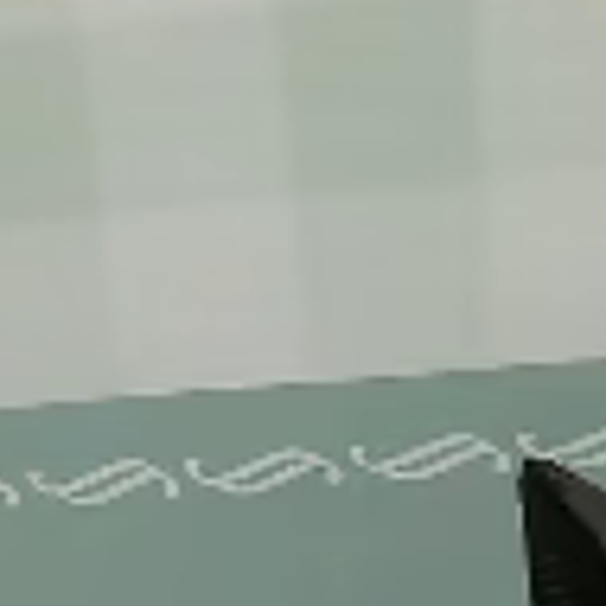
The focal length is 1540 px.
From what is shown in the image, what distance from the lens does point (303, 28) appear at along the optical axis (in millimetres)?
303

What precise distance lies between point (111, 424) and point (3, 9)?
0.293ft

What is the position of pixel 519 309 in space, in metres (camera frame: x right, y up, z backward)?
(0.044, -0.001, -0.313)

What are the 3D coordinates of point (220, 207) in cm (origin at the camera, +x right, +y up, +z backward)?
(-1.7, 2.0, -31.2)

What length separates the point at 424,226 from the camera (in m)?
0.311

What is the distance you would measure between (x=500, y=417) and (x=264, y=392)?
1.93 inches

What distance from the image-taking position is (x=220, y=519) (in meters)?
0.328

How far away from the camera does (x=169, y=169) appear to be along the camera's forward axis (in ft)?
1.021

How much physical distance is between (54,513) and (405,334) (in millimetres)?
85

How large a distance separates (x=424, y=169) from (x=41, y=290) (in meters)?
0.083

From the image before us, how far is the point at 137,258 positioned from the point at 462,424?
76 millimetres

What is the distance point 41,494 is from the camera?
0.329 meters

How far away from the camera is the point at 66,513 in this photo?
12.98 inches

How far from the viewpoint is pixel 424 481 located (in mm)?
323

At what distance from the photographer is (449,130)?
0.306m

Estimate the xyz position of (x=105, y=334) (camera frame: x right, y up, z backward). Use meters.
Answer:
(-0.041, -0.007, -0.320)

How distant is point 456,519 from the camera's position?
32.4 centimetres

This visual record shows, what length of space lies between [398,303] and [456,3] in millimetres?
61
